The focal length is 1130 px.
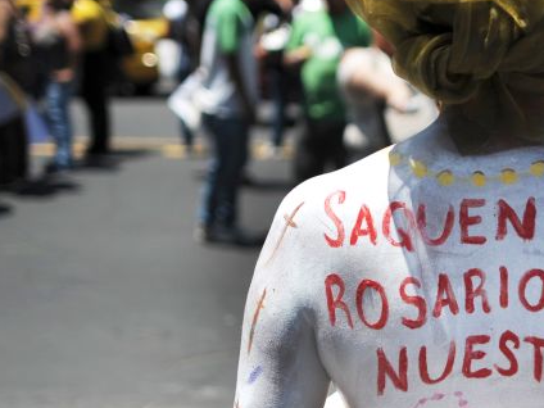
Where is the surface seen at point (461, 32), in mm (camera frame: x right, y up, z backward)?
(220, 200, -1305)

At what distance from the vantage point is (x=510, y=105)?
1381 millimetres

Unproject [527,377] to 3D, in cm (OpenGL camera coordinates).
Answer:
(31, -21, -135)

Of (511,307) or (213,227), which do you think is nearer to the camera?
(511,307)

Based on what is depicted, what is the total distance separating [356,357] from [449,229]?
196mm

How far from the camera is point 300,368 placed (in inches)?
55.6

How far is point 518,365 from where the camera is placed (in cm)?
135

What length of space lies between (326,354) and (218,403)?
3921 mm

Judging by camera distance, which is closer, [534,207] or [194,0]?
[534,207]

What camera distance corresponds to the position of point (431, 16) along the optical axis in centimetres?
136

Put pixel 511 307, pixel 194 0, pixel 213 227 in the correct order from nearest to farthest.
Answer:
pixel 511 307 < pixel 213 227 < pixel 194 0

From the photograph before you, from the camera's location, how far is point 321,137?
7.05 meters

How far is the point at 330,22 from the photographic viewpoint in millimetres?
7216

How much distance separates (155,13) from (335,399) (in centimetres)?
2604

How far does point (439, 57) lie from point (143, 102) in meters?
17.8

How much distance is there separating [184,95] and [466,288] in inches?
347

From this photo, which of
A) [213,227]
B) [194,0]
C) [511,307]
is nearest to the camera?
[511,307]

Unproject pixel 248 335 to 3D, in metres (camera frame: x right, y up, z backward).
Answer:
(-0.03, -0.17, -1.44)

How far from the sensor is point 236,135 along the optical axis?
8171 mm

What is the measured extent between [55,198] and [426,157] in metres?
9.16

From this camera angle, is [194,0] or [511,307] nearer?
[511,307]

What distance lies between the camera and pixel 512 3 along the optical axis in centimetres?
128

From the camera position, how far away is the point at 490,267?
52.8 inches
